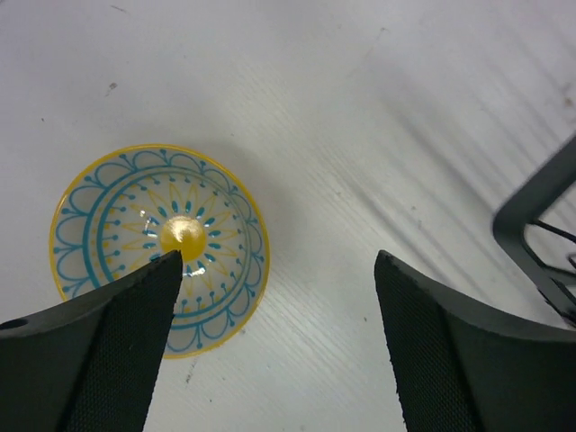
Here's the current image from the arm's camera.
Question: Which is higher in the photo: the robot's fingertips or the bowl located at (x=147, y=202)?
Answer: the bowl located at (x=147, y=202)

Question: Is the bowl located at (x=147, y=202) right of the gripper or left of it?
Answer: left

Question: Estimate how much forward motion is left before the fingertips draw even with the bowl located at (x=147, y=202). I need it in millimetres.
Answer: 78 millimetres

